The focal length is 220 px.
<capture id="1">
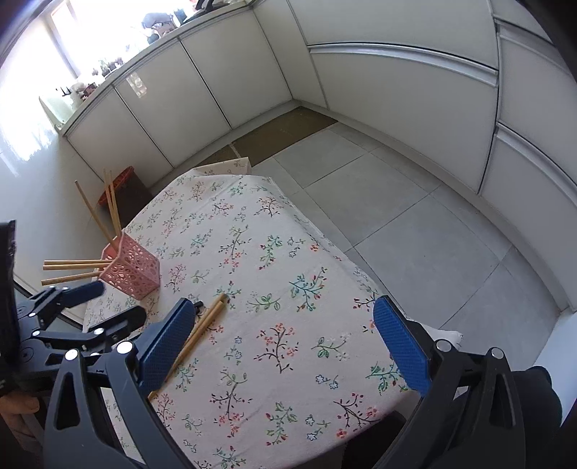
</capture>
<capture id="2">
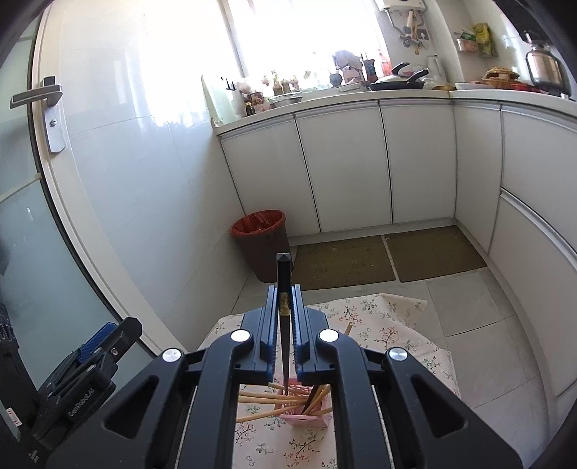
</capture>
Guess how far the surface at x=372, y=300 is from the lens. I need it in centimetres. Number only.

50.4

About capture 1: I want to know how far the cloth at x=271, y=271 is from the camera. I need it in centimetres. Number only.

28.4

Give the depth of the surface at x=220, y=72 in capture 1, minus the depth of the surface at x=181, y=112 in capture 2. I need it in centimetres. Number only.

13.1

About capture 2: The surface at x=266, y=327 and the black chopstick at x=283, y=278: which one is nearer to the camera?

surface at x=266, y=327

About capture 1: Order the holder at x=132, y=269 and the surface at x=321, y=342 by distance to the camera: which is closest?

surface at x=321, y=342

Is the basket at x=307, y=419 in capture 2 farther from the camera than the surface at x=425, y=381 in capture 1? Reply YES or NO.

YES

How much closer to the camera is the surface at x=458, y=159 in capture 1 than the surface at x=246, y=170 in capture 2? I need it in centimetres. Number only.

69.2

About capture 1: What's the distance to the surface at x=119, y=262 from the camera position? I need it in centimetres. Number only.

28.2

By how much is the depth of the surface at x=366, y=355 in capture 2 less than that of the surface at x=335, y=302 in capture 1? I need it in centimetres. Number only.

15.7

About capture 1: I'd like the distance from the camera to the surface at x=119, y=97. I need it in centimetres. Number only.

71.2

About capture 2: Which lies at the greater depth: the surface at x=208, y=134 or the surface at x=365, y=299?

surface at x=208, y=134

